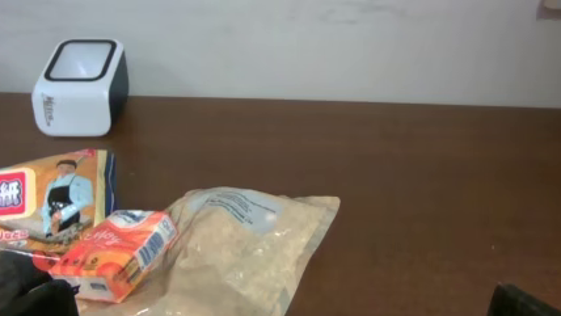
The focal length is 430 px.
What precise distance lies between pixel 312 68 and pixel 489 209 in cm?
30.8

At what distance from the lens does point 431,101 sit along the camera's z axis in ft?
2.065

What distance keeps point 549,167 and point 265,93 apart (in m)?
0.376

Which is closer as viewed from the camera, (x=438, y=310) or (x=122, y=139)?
(x=438, y=310)

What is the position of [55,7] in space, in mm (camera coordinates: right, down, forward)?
(-305, -205, 570)

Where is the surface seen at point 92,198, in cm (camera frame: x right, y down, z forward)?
(-15.9, 3.4, 35.9)

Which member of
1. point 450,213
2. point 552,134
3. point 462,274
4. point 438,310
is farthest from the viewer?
point 552,134

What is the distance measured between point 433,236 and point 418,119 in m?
0.245

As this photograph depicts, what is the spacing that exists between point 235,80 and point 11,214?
357mm

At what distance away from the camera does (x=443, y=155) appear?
0.498 metres

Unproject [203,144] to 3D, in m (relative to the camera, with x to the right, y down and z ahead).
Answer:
(-0.091, -0.016, 0.508)

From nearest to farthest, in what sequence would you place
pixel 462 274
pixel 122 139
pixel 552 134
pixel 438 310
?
pixel 438 310, pixel 462 274, pixel 122 139, pixel 552 134

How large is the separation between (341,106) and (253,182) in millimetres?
226

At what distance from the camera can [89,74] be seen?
510 millimetres

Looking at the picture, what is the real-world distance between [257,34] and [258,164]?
210 mm

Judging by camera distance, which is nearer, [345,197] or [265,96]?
[345,197]

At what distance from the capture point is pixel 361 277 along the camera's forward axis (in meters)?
0.331

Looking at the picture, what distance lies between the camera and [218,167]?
46.5 cm

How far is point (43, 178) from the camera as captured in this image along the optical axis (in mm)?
362

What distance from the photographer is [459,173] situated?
0.465 m

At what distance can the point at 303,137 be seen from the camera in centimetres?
53.0

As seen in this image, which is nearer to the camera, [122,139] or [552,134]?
[122,139]

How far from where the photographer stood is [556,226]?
15.34 inches
